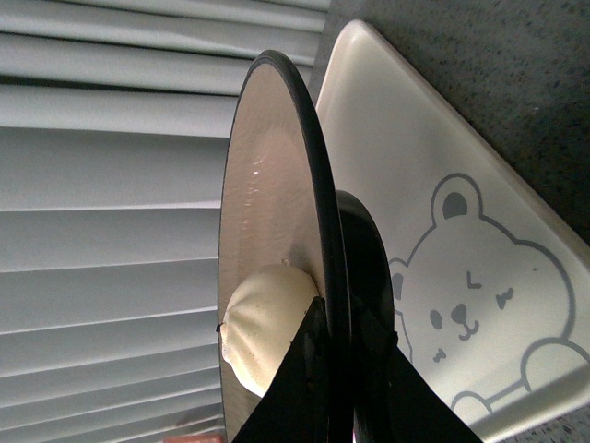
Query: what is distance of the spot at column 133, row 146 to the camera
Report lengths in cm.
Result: Around 41.7 centimetres.
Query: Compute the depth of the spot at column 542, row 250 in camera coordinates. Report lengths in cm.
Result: Roughly 13.5 centimetres from the viewpoint.
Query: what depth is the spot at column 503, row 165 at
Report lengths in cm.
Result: 15.1 centimetres.
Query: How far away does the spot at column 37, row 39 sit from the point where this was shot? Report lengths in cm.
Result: Estimated at 31.1 centimetres.
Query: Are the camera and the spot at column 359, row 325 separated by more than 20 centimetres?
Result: No
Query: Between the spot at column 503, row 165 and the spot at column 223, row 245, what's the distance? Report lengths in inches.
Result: 7.3 inches
